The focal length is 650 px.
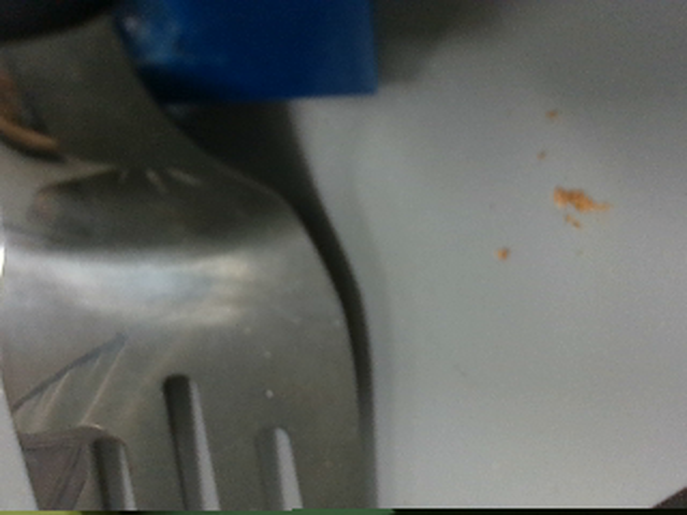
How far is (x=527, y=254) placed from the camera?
0.077m

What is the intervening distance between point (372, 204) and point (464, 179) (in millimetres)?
11

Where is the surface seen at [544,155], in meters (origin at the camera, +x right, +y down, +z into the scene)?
(0.021, -0.011, 0.074)

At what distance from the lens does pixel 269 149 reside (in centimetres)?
7.5

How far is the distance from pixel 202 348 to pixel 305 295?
0.046 ft

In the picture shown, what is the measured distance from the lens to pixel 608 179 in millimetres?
74

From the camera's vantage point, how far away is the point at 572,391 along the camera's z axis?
8.2 centimetres

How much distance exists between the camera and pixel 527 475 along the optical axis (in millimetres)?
86

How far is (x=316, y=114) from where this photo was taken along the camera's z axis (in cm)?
7.3

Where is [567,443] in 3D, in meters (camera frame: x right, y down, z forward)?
(0.027, 0.024, 0.084)

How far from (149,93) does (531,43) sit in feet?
0.132

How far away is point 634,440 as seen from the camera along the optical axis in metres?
0.084

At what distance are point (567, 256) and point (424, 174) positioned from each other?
19 millimetres

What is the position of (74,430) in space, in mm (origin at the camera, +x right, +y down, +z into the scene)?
(-35, 22, 82)

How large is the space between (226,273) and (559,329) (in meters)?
0.040

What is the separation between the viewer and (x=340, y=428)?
0.081 m

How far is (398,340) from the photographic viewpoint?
0.081m
